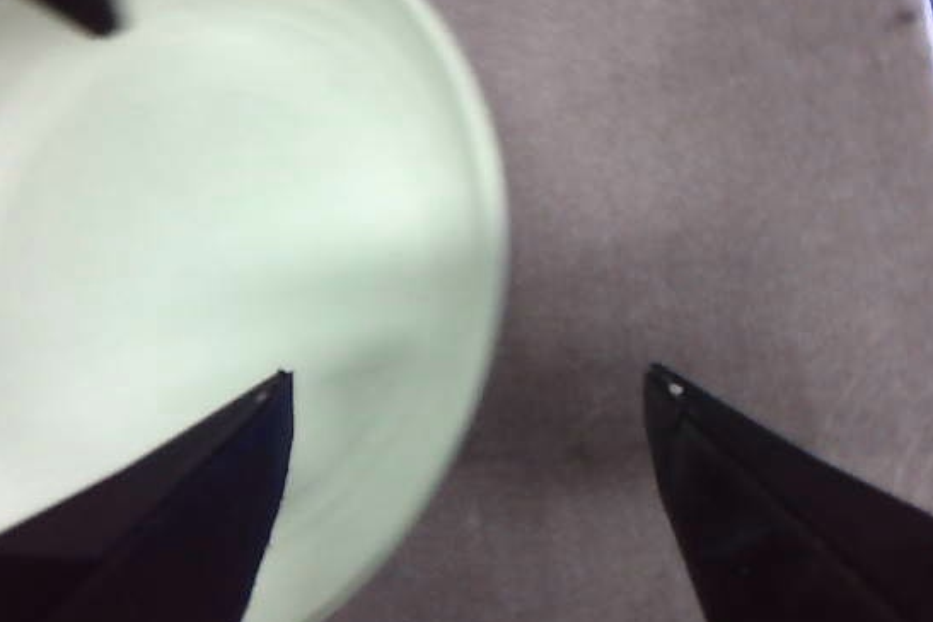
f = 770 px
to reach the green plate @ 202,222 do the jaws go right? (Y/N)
N.

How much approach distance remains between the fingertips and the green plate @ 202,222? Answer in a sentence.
Depth-wise, along the approach, the green plate @ 202,222 lies in front of the fingers by 10.3 centimetres.

